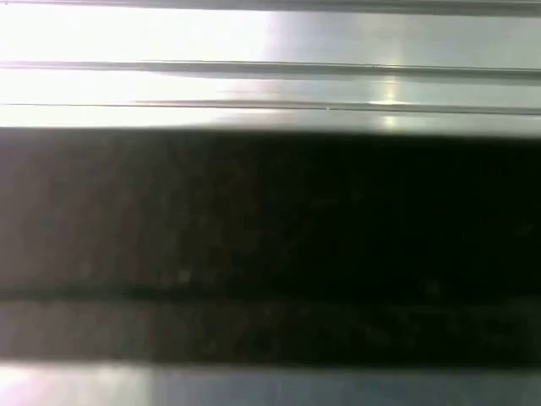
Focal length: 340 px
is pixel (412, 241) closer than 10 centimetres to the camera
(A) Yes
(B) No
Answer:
(B) No
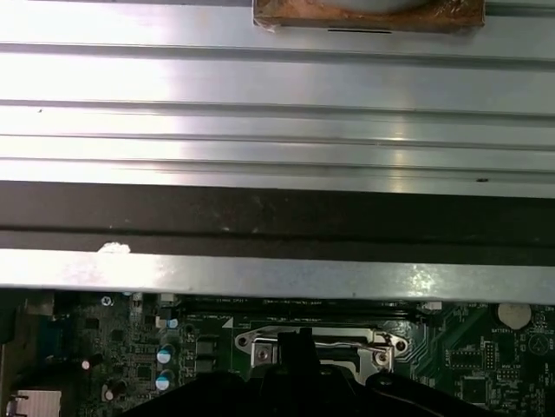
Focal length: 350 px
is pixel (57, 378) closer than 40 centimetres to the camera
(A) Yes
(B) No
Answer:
(A) Yes
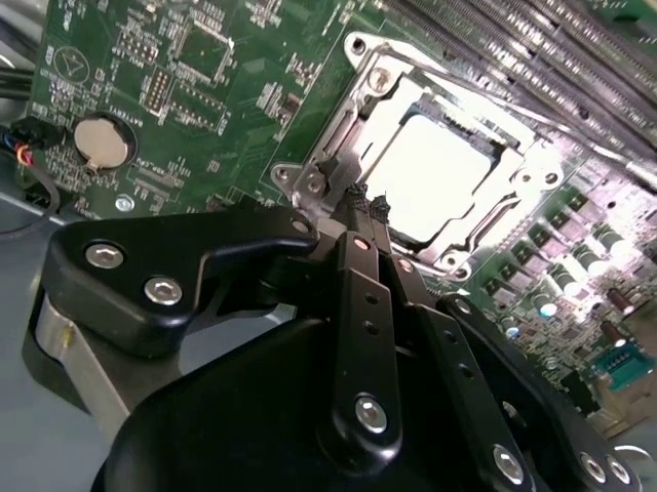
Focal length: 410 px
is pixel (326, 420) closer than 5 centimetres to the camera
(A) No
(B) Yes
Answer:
(A) No
